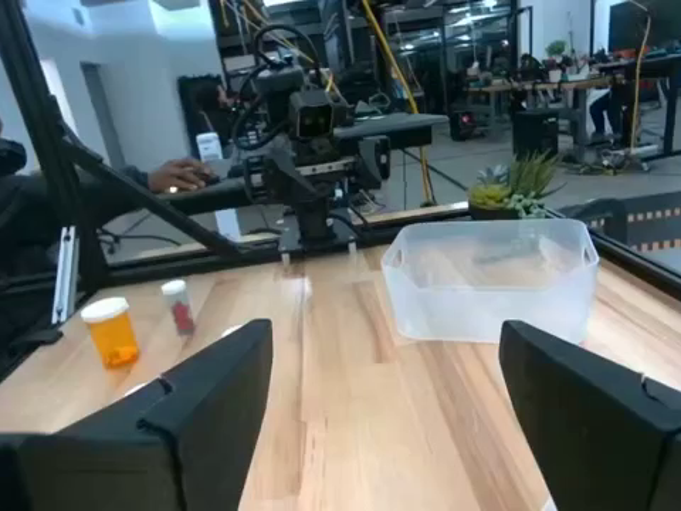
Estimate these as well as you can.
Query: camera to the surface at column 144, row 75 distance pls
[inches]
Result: 175.9 in
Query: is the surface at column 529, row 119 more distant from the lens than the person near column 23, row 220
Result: yes
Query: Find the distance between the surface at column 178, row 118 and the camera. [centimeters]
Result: 462.6 cm
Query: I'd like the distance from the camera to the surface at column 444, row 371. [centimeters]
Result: 41.4 cm
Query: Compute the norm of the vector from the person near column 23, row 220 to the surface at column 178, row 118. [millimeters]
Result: 4193 mm
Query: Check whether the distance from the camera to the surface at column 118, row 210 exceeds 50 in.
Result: no
